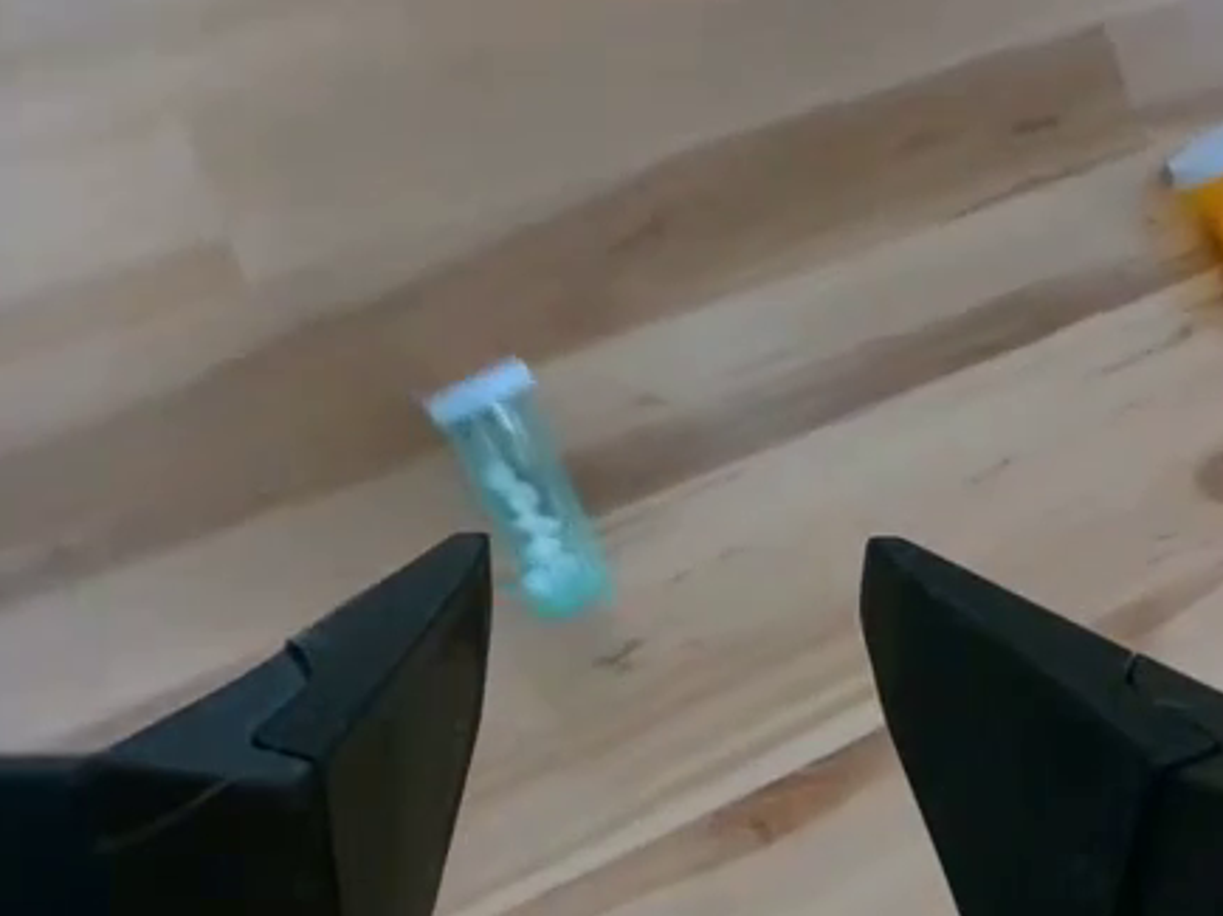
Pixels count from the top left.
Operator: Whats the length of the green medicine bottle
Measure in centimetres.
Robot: 7.2 cm.
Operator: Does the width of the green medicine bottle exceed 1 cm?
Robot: Yes.
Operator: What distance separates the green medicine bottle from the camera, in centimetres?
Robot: 25.0 cm.
